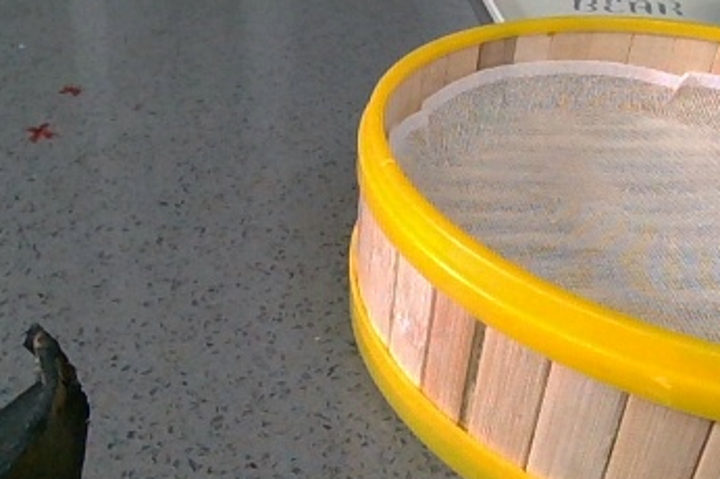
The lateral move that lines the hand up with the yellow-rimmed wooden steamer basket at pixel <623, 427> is 5.2 cm right.
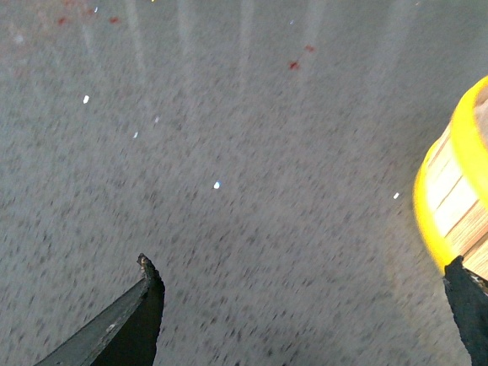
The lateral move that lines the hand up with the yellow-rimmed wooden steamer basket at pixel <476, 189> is 9.7 cm right.
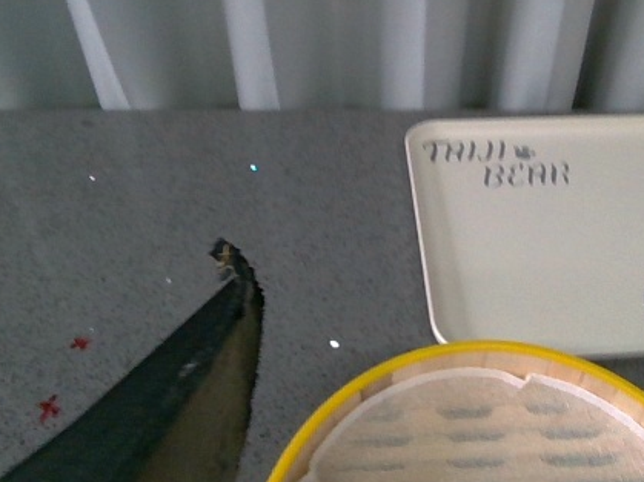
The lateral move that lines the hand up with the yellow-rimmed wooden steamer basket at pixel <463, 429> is 3.0 cm right.
